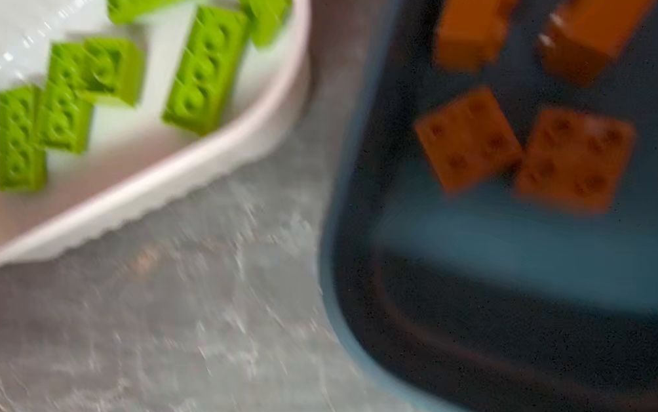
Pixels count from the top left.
- camera depth of the spot at pixel x=173, y=162 (centimeters): 18
- viewer distance to the spot at pixel x=611, y=81 (centimeters): 22
- the spot at pixel x=178, y=222 distance from viewpoint (centimeters): 25
- 3D dist the spot at pixel x=173, y=162 to the spot at pixel x=178, y=222 (centimeters): 8
- the spot at pixel x=350, y=103–the spot at pixel x=508, y=221 distance (centimeters): 9
- measured depth of the spot at pixel x=508, y=221 (centimeters): 22
